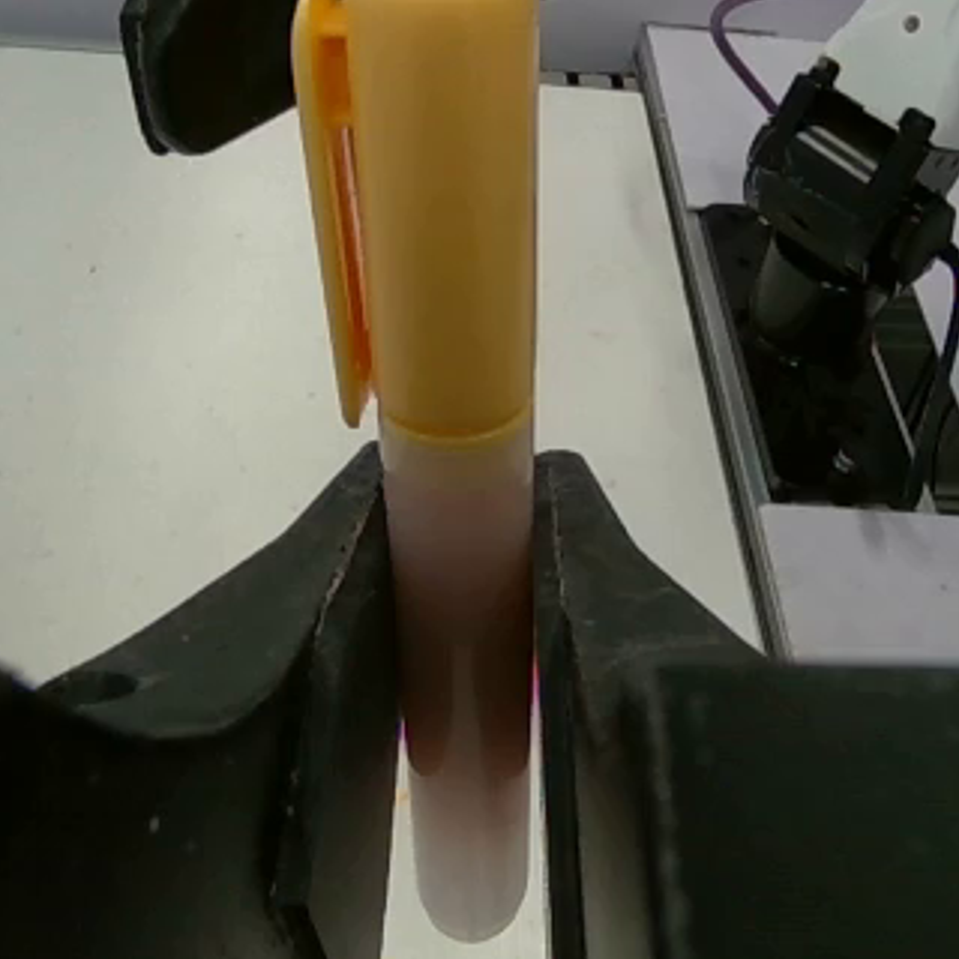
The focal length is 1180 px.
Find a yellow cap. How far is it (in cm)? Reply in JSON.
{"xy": [415, 70], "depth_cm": 8.5}
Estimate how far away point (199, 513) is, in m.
0.483
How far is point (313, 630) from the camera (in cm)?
8.8
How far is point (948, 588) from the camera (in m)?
0.507
